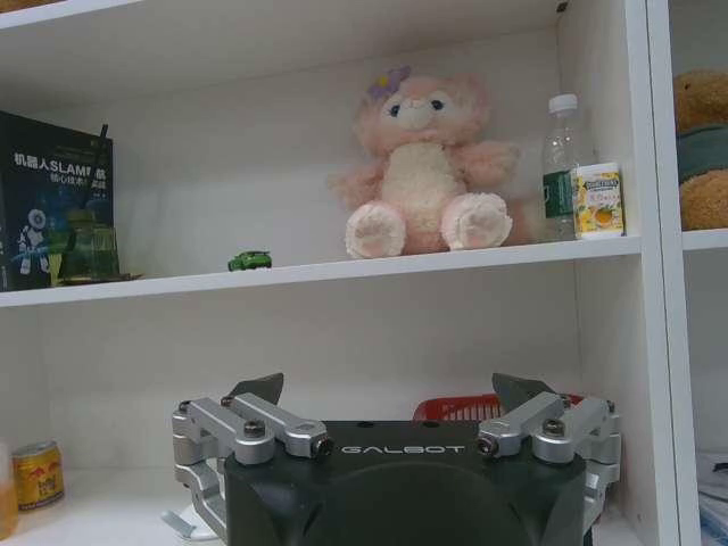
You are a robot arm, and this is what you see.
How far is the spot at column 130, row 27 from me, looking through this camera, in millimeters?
I'd say 569mm.

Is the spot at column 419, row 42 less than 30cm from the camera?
nope

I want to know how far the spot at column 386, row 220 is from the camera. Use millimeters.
Roughly 500mm from the viewpoint.

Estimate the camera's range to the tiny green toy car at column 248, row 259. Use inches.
Roughly 22.1in.

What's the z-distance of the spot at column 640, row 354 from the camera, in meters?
Close to 0.462m.

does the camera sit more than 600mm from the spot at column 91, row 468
yep

